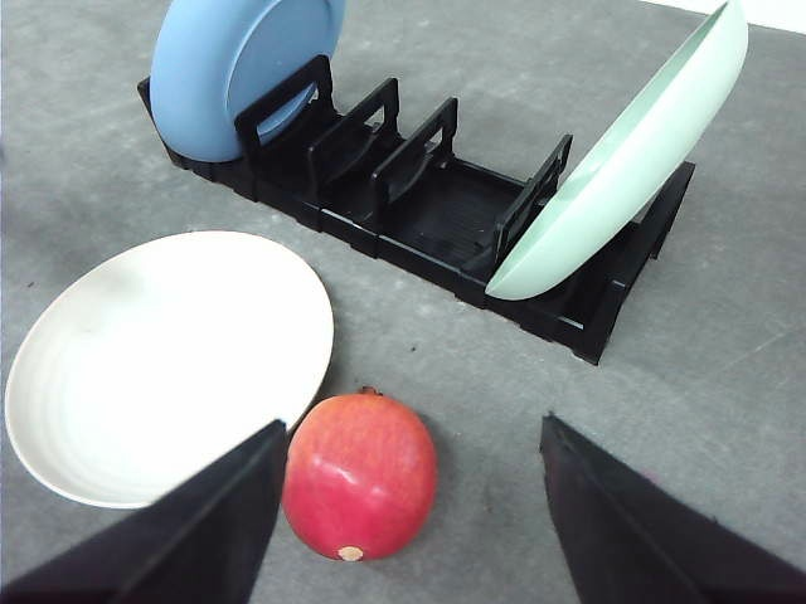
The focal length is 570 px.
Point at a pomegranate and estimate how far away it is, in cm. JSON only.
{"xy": [359, 487], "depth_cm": 25.6}
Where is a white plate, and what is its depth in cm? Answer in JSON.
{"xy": [194, 340], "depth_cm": 39.3}
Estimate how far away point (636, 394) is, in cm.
35.0
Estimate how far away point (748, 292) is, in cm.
39.2
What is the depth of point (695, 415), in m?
0.340
